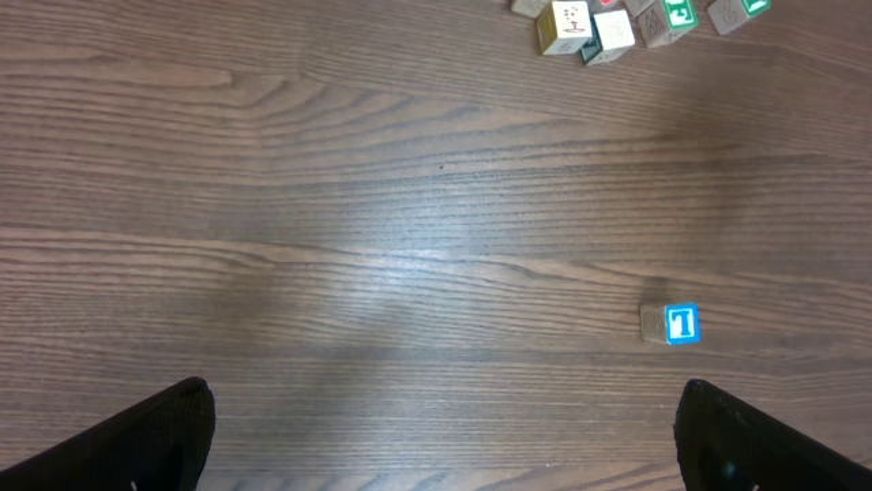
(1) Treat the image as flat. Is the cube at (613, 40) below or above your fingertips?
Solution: above
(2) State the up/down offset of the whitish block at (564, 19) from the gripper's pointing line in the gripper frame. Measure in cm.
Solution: up: 8.0 centimeters
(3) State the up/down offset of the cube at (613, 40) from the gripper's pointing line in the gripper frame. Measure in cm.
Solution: up: 6.6 centimeters
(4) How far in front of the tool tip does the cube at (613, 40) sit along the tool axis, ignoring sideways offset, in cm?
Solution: ~31.7 centimeters
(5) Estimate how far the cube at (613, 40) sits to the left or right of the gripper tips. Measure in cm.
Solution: right: 14.0 centimeters
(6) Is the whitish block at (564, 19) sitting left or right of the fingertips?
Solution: right
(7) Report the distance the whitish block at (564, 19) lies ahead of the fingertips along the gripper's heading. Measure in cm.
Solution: ~31.5 centimeters
